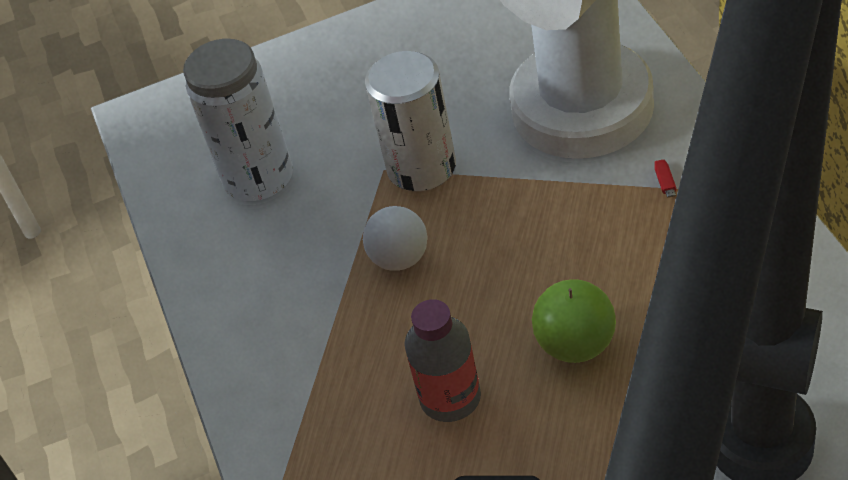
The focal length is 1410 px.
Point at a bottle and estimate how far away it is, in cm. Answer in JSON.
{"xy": [442, 363], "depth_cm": 108.3}
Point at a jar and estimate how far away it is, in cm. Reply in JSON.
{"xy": [238, 119], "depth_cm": 124.9}
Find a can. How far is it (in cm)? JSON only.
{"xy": [411, 120], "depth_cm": 123.7}
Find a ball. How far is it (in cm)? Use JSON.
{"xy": [395, 238], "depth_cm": 121.2}
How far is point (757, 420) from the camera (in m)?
1.018
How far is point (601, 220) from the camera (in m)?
1.256
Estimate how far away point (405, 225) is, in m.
1.216
